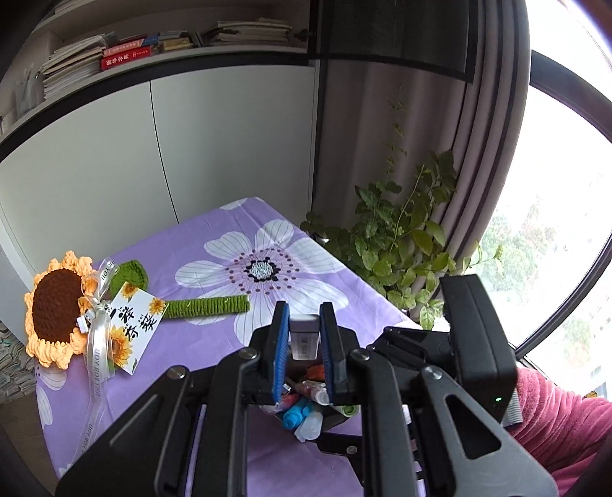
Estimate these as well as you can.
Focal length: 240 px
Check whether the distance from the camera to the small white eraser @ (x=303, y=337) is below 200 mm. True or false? true
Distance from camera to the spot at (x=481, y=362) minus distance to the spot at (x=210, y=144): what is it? roughly -499 mm
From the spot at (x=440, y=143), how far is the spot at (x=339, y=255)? roughly 440 mm
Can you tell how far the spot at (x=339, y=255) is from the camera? roughly 664 mm
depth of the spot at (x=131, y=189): roughly 472 mm
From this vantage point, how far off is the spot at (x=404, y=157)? roughly 606 mm
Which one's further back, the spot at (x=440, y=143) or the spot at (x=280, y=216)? the spot at (x=440, y=143)
